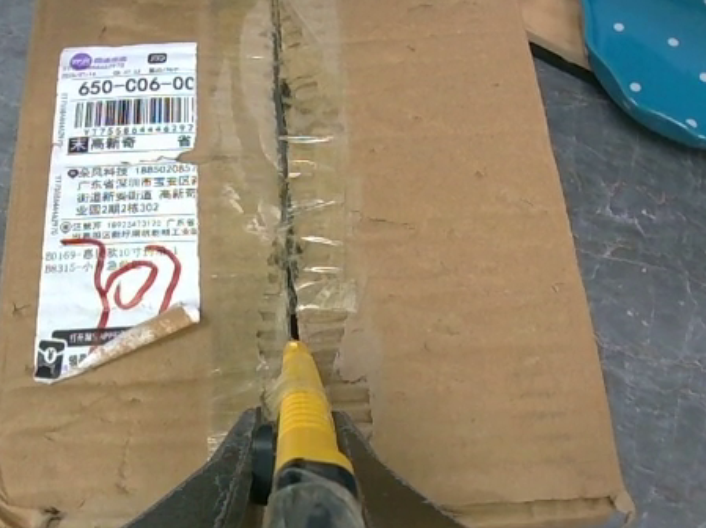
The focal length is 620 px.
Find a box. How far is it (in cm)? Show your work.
Pixel: (373, 159)
Edges: (7, 245), (571, 245)
Span in the image = 571 - 7 = 564 px
Physical span ≈ 18.5 cm
Distance from the camera = focal length * physical span / span in the image = 620 * 18.5 / 564 = 20.3 cm
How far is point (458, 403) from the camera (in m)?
0.183
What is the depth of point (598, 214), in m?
0.410
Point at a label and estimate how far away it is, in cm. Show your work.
Pixel: (121, 261)
Edges: (46, 212), (197, 212)
Span in the image = 197 - 46 = 151 px
Physical span ≈ 5.1 cm
Distance from the camera = focal length * physical span / span in the image = 620 * 5.1 / 151 = 20.9 cm
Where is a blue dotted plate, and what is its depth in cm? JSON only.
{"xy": [697, 44], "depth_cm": 42.0}
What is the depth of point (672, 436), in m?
0.364
